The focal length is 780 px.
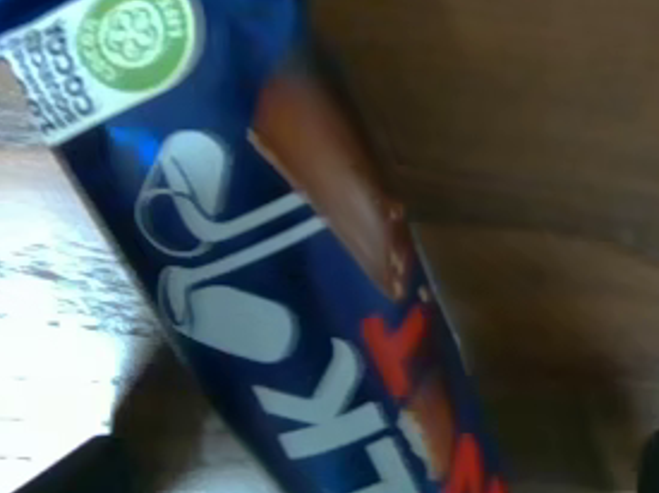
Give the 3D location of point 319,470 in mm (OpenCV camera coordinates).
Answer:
(-1, 20, 72)

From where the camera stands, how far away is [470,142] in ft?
0.288

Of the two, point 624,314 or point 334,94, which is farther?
point 624,314

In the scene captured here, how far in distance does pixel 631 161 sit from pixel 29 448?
0.266 ft

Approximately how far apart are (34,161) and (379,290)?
45mm

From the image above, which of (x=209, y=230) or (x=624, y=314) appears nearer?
(x=209, y=230)

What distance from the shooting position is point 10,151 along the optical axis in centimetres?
9.0

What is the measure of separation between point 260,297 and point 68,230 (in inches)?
1.37

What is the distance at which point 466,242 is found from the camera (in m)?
0.091

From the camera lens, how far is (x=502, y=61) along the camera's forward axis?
3.36 inches

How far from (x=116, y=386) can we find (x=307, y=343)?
3.8 cm

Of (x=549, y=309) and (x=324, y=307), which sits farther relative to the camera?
(x=549, y=309)

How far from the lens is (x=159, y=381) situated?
0.319 feet

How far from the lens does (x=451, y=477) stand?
0.073 meters

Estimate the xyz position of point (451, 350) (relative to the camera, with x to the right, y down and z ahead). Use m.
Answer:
(0.012, 0.010, 0.078)

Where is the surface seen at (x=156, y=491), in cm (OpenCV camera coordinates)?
(-2.2, 3.1, 10.1)

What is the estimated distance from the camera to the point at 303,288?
6.8 centimetres

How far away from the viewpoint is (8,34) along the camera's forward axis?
0.066 metres

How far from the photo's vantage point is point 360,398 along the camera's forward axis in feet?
0.229
